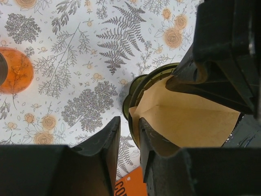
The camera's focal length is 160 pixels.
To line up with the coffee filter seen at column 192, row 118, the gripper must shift right.
